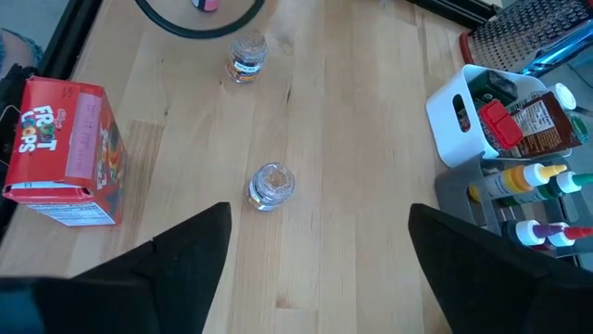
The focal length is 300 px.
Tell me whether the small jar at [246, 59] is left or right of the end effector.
left
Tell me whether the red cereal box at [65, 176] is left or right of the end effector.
left
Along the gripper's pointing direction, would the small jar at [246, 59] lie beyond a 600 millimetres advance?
no
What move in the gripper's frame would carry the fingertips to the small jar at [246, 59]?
left by 66 millimetres / up by 48 millimetres / forward by 261 millimetres
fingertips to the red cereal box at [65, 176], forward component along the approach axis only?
57 millimetres
